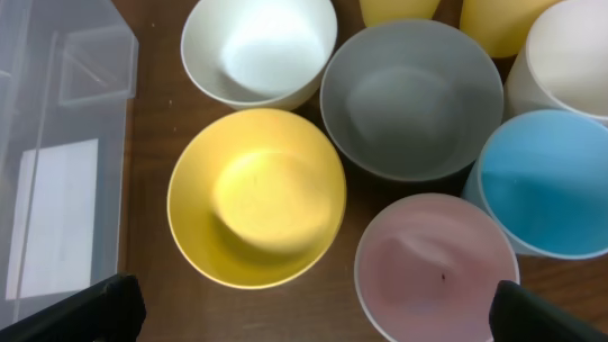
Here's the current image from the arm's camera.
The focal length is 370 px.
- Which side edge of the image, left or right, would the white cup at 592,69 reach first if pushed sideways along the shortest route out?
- Right.
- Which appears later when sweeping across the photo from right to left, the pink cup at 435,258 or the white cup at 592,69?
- The pink cup.
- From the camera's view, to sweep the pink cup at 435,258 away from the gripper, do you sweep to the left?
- No.
